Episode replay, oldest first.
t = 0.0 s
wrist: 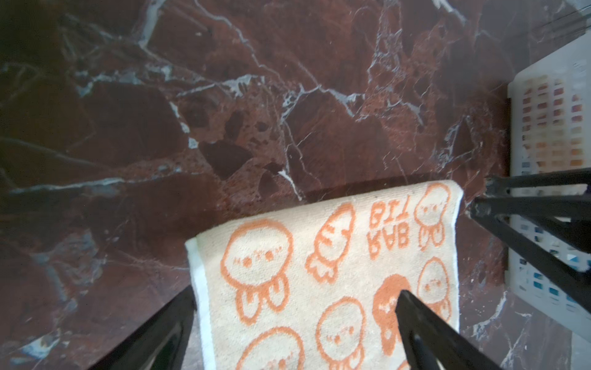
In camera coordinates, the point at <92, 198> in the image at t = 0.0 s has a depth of 11.0 cm.
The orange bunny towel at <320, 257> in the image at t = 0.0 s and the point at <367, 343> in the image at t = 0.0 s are 8.8 cm apart.
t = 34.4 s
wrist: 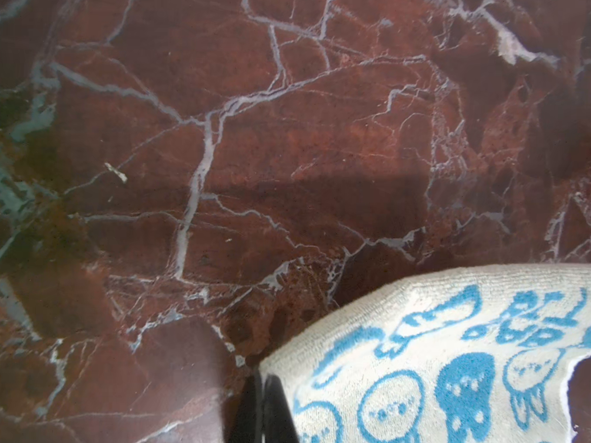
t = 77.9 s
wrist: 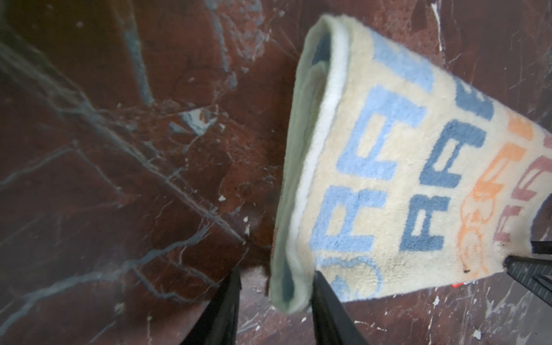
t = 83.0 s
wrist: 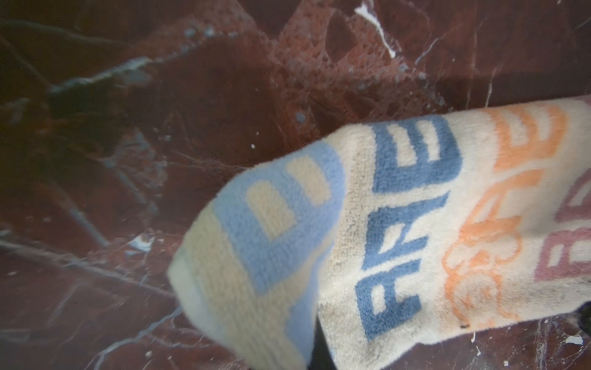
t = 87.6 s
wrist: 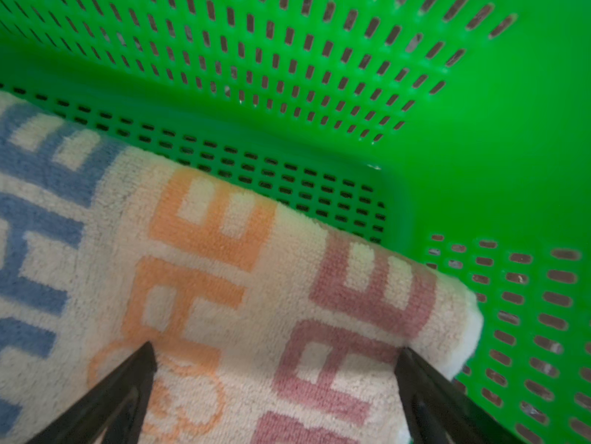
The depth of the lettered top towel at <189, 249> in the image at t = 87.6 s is 8.7 cm.
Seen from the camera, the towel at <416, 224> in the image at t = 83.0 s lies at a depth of 9.8 cm.
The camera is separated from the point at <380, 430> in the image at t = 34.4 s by 18.4 cm.
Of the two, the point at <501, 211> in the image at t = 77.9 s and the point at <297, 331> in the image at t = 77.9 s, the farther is the point at <501, 211> in the image at t = 77.9 s.
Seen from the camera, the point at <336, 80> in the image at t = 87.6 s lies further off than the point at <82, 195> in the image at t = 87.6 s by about 2.4 cm.
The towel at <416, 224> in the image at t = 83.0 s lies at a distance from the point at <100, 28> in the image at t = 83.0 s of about 15.5 cm.
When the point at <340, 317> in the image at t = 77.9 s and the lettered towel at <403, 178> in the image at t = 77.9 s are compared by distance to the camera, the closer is the point at <340, 317> in the image at t = 77.9 s.
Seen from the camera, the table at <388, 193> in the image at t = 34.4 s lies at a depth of 19.6 cm.
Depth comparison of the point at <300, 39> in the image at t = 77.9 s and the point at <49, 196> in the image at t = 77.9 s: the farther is the point at <300, 39> in the image at t = 77.9 s.
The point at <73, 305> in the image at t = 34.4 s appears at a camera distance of 12.8 cm.
